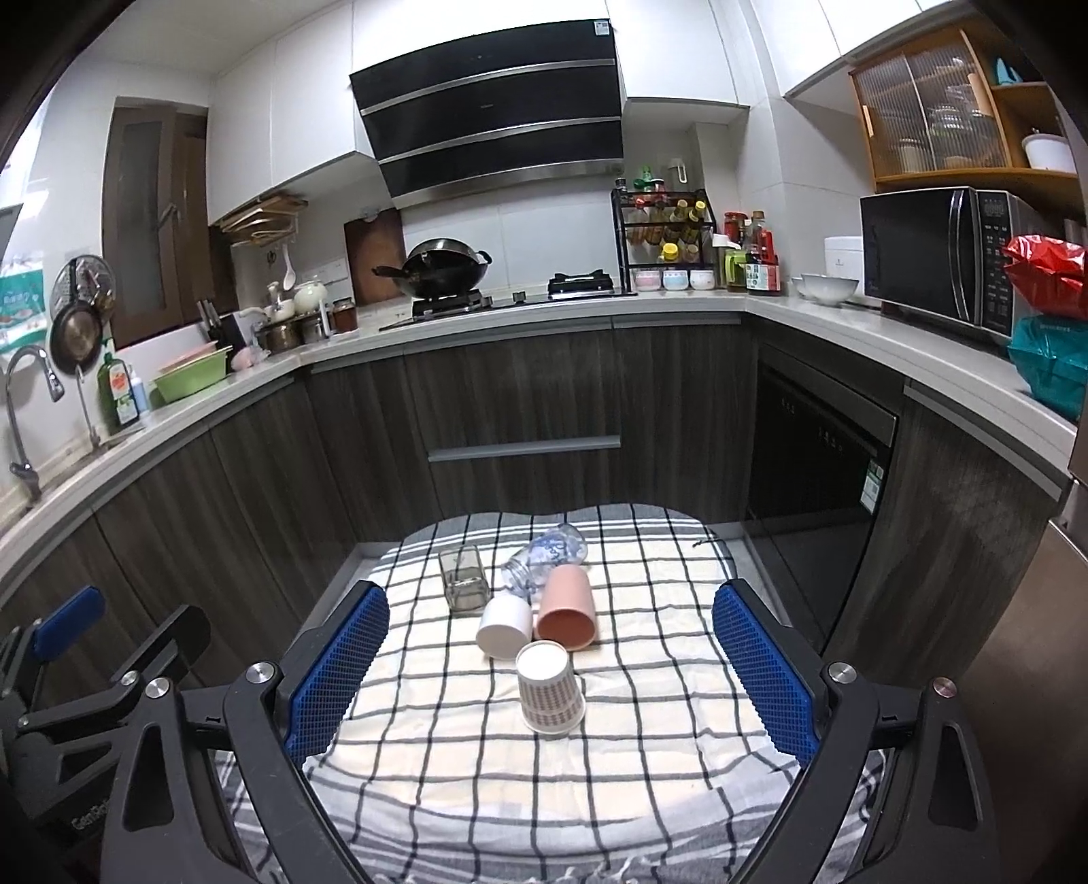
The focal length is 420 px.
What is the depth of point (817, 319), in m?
0.63
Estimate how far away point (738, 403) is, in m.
1.12
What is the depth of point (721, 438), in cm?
117.5
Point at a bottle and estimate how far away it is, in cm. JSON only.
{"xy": [546, 556], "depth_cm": 58.1}
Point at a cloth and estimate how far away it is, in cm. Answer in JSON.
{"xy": [477, 769], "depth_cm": 34.5}
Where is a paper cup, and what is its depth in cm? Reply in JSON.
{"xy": [549, 689], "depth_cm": 35.9}
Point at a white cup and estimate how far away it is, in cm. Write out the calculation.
Position in the image: (504, 631)
Endpoints: (480, 621), (532, 633)
Span in the image = √((532 - 480)² + (633 - 621)²) = 53 px
Real span ≈ 6.3 cm
Distance = focal length · real span / span in the image = 420 · 6.3 / 53 = 49.9 cm
